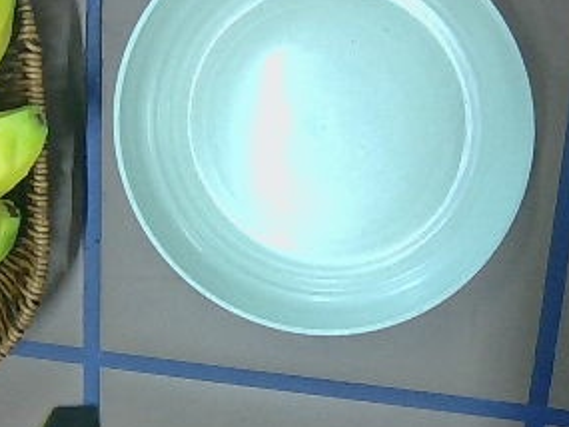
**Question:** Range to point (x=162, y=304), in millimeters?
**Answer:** ~496 mm

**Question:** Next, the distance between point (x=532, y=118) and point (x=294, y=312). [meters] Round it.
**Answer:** ~0.15 m

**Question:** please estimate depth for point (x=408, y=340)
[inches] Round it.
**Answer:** ~19 in

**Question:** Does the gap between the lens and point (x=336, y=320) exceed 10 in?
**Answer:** Yes

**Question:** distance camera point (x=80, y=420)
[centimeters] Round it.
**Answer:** ~14 cm

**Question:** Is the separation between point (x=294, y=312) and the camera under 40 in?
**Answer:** Yes

